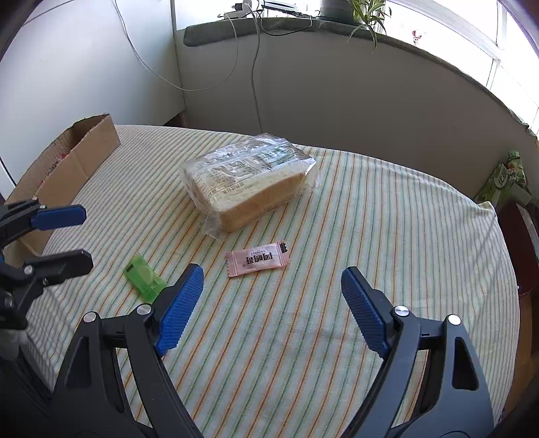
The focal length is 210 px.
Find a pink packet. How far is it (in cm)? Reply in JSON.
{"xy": [246, 260], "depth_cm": 15.9}
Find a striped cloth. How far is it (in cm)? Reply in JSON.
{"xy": [270, 358], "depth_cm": 11.4}
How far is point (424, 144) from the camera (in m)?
0.477
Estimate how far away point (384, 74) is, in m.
0.385
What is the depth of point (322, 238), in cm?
17.5
